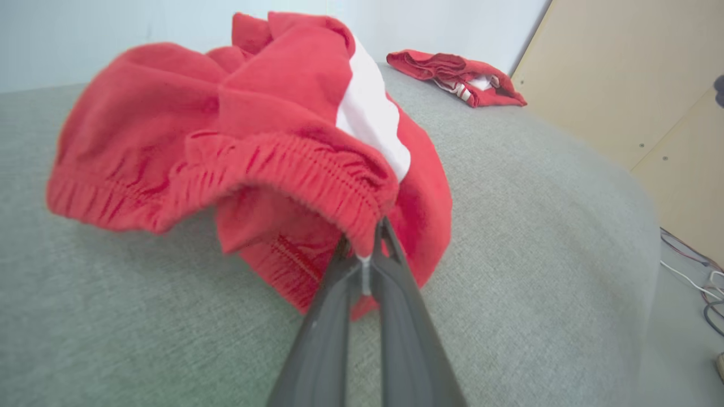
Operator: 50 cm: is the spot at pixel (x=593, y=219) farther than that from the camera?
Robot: No
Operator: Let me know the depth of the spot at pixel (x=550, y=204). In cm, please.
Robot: Approximately 26.0 cm
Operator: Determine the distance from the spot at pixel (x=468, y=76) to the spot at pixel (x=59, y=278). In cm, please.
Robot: Approximately 42.5 cm
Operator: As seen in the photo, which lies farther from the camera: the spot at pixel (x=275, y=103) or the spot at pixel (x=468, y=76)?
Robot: The spot at pixel (x=468, y=76)
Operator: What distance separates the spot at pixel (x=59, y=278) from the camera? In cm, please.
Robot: Approximately 9.8 cm
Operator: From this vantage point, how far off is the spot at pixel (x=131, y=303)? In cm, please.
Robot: Approximately 10.1 cm
